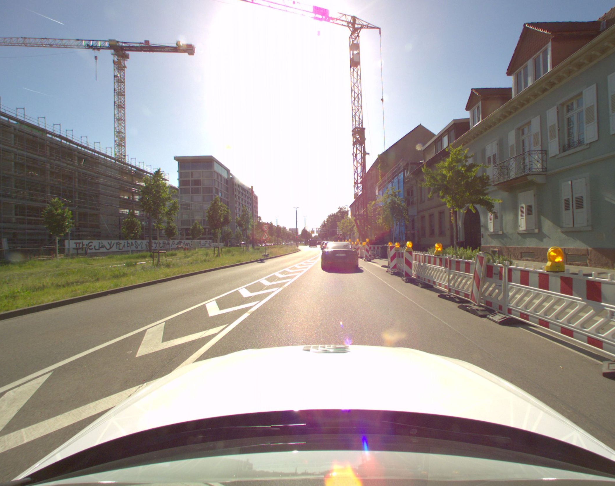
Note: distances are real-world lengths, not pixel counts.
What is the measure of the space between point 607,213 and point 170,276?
17198mm

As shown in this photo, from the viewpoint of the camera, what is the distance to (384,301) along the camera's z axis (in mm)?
7081

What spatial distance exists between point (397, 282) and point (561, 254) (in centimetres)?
863

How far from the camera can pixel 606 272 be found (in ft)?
30.5

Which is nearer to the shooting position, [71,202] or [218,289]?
[218,289]

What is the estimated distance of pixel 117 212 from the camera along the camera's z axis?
65.8 metres

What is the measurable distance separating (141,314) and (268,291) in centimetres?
341

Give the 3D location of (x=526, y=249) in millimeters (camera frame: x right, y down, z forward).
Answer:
(11581, 323, 14329)

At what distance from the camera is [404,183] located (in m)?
31.8

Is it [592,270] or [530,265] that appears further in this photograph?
[530,265]

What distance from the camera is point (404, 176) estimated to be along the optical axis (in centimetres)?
3492

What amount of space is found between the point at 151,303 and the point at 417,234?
93.5ft

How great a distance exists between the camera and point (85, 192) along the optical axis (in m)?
54.8

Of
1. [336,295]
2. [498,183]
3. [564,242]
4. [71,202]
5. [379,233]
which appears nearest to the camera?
[336,295]

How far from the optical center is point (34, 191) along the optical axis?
173 feet

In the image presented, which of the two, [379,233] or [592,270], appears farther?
[379,233]

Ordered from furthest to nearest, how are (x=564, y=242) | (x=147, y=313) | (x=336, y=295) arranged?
1. (x=564, y=242)
2. (x=336, y=295)
3. (x=147, y=313)

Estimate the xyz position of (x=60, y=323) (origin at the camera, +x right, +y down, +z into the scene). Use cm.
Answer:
(-467, 151, 568)

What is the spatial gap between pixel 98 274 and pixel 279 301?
38.9 ft

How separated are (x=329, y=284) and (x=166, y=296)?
5.01m

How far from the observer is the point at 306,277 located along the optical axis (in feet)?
38.1

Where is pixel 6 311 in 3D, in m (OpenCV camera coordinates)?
(-6.46, 1.45, 6.51)

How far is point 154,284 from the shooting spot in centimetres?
1038
